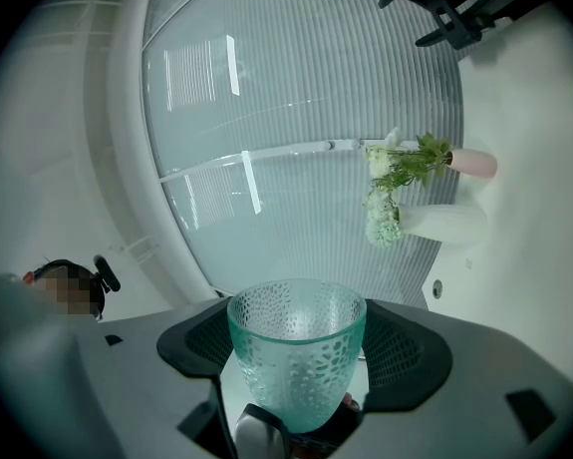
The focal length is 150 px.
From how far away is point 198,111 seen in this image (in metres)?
0.585

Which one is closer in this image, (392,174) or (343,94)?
(392,174)

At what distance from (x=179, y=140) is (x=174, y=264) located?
1555 mm

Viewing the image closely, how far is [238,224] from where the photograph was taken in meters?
0.856

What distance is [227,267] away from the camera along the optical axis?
116.6 cm

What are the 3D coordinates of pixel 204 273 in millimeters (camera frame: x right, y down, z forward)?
(-840, 454, 1432)

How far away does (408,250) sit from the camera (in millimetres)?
548

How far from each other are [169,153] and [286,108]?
854mm

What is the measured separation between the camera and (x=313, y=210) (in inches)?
24.89

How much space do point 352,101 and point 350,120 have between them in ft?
0.211

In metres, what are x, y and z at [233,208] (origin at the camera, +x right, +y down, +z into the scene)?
(-0.293, -0.117, 0.810)

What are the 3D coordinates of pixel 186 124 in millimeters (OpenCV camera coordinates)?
(-559, -569, 649)

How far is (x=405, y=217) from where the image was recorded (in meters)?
0.261

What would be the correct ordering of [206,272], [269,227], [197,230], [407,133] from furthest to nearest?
[206,272] > [197,230] > [269,227] > [407,133]

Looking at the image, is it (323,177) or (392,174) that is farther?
(323,177)

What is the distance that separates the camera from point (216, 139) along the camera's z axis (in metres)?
0.632

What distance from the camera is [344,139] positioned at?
43.8 cm

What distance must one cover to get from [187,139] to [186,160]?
12.7cm

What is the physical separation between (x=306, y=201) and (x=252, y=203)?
0.280 metres

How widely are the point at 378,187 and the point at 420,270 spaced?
62.2 cm

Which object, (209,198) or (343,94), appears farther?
(209,198)

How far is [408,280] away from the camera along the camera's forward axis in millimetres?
620

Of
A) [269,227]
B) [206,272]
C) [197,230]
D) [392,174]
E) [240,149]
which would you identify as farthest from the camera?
[206,272]
